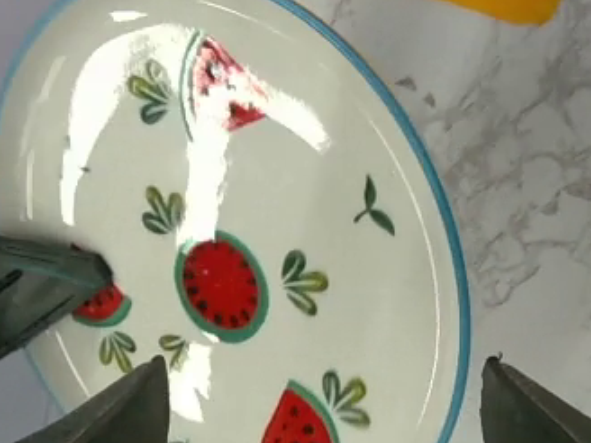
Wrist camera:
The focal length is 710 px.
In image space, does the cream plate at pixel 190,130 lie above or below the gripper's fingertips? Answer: Above
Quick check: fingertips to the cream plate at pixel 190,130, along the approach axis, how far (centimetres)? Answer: About 11.2cm
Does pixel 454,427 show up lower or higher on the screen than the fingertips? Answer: Lower
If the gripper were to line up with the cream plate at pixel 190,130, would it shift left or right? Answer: Left
